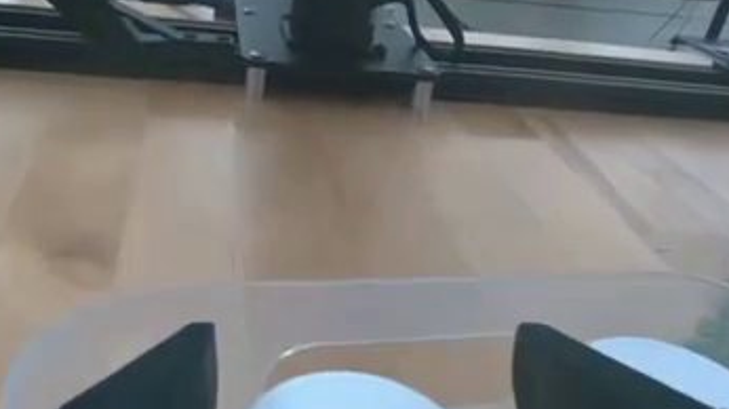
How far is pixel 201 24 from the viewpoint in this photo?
0.472 metres

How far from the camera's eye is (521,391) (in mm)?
107

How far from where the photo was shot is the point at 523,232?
32.0 centimetres

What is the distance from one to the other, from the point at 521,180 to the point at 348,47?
14.9cm

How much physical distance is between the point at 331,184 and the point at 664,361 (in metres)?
0.223

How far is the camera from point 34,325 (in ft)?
0.691

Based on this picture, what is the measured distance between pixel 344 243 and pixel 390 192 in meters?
0.057

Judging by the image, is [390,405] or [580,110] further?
[580,110]

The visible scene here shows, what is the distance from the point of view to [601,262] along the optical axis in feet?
1.010

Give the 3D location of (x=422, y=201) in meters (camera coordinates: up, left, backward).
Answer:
(0.001, -0.027, -0.332)

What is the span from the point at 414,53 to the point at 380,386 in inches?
14.94

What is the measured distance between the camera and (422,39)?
1.600ft

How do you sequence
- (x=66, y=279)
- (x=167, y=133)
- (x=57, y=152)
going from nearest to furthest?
(x=66, y=279) → (x=57, y=152) → (x=167, y=133)

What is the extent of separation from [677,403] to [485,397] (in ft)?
0.477

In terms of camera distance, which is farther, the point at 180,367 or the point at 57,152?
the point at 57,152

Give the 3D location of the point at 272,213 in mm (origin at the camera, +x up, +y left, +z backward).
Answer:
(-4, 41, -299)

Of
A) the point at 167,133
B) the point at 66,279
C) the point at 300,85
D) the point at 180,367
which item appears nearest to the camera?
the point at 180,367

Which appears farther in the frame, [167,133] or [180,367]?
[167,133]

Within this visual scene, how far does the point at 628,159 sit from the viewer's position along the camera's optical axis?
0.424 m

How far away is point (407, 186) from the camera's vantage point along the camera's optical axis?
13.52 inches

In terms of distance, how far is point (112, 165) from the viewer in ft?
1.033

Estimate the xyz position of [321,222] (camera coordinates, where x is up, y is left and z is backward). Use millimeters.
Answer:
(-8, 19, -298)

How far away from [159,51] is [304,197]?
0.546 ft
